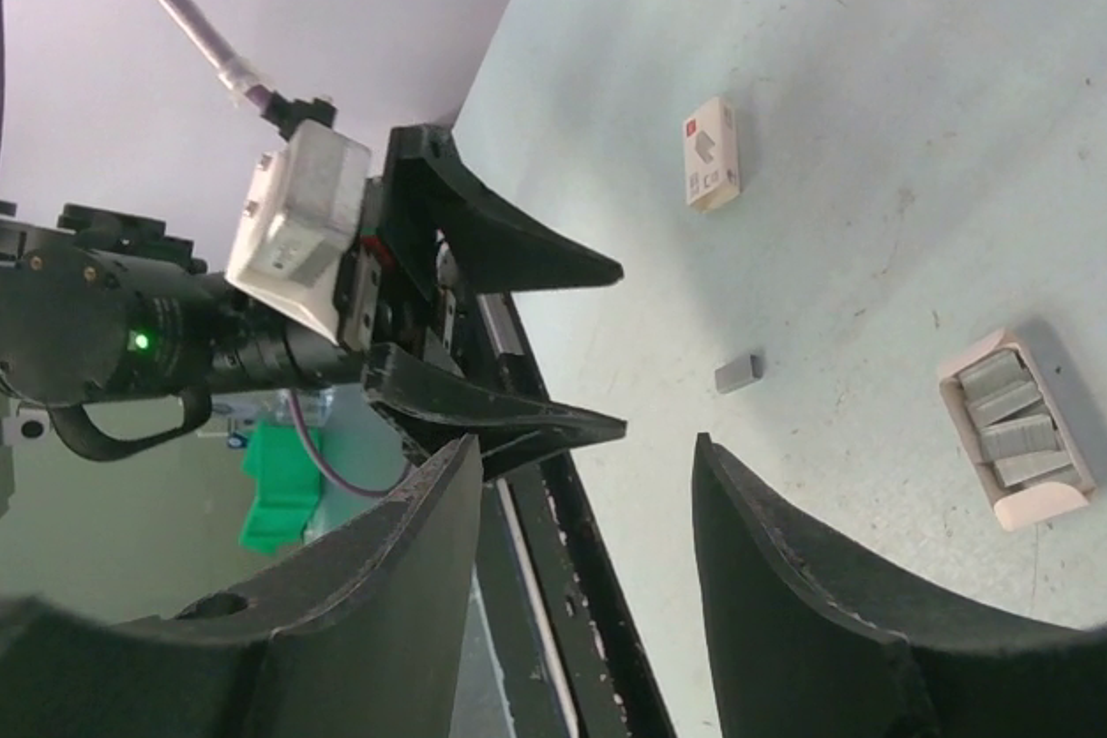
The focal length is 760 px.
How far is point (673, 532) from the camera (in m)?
0.423
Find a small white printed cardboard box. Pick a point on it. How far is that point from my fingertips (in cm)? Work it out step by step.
Where the fingertips would meet: pixel (584, 455), depth ≈ 14.9 cm
Small white printed cardboard box: pixel (714, 179), depth ≈ 40.6 cm
Ahead = object depth - fingertip depth = 40.6 - 14.9 = 25.7 cm
Right of the fingertips ≈ 6.6 cm
Down from the fingertips ≈ -11.8 cm
Total distance = sqrt(ahead^2 + right^2 + down^2) = sqrt(25.7^2 + 6.6^2 + (-11.8)^2) = 29.0 cm
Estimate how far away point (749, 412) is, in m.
0.386
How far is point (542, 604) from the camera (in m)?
0.522
